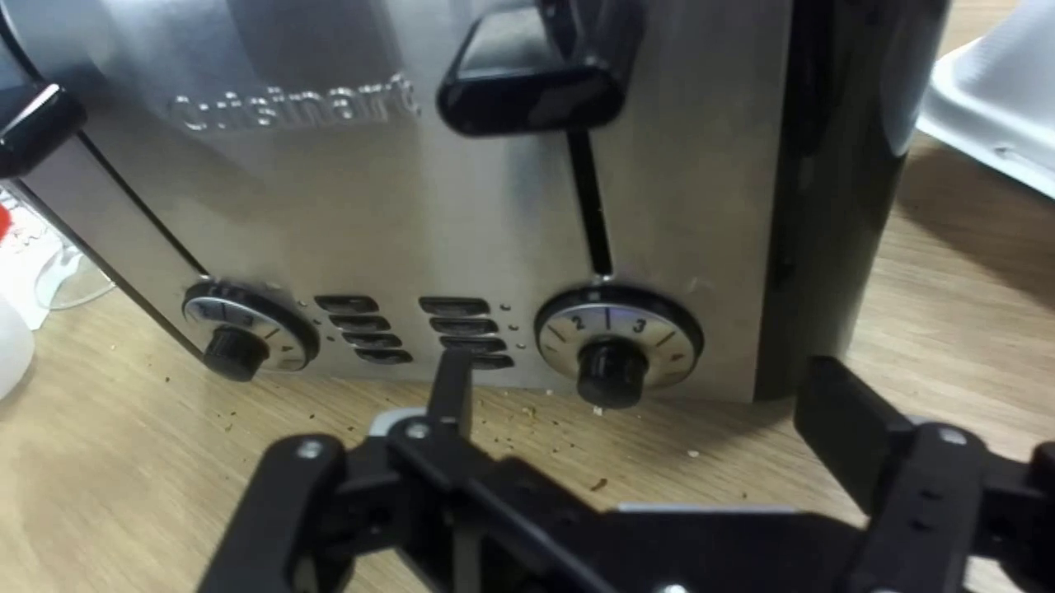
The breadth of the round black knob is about 19 mm.
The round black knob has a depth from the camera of 174 mm.
